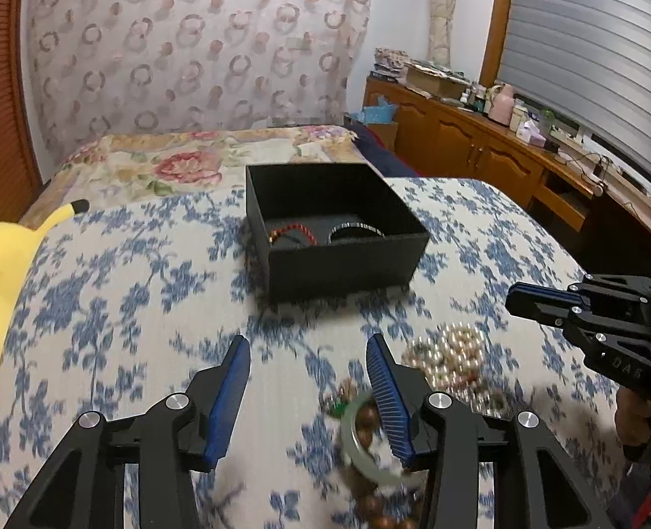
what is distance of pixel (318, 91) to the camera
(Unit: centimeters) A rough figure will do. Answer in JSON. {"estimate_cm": 195}
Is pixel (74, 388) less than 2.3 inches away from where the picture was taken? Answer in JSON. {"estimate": false}
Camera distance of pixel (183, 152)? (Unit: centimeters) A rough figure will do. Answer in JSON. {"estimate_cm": 109}
